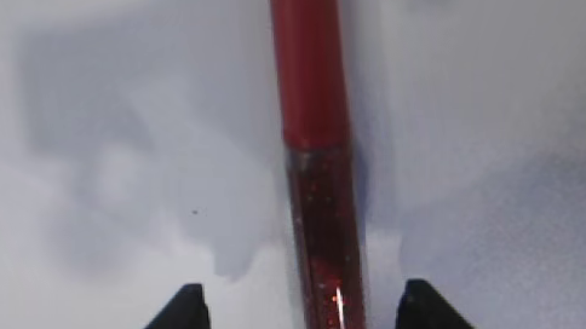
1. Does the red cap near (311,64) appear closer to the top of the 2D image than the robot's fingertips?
yes
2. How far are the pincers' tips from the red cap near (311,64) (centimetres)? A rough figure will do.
5 centimetres
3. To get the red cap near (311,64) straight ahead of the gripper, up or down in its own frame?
up
